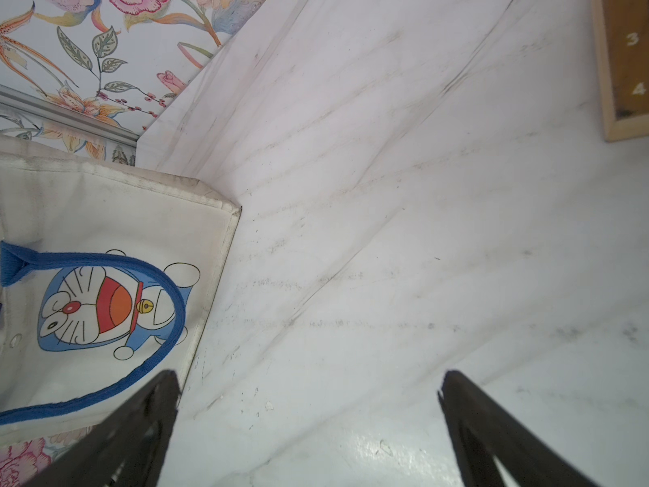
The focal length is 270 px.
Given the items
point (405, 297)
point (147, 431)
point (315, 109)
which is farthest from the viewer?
point (315, 109)

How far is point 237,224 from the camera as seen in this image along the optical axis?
377mm

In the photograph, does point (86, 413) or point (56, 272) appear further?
point (86, 413)

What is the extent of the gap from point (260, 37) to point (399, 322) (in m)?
0.413

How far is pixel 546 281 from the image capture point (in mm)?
178

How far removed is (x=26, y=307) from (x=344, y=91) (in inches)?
14.58

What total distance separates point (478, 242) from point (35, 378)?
1.500 feet

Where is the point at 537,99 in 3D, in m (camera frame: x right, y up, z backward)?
(0.142, 0.090, -0.188)

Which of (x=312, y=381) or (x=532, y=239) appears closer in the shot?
(x=532, y=239)

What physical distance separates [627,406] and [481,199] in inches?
5.00

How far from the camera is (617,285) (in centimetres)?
16.0

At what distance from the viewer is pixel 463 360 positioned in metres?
0.200

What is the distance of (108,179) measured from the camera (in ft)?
0.898

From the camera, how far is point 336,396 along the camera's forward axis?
0.258 m

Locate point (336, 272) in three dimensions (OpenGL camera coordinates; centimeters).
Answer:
(1.0, -2.6, -27.1)

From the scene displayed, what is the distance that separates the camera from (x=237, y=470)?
1.072ft

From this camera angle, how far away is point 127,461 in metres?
0.075
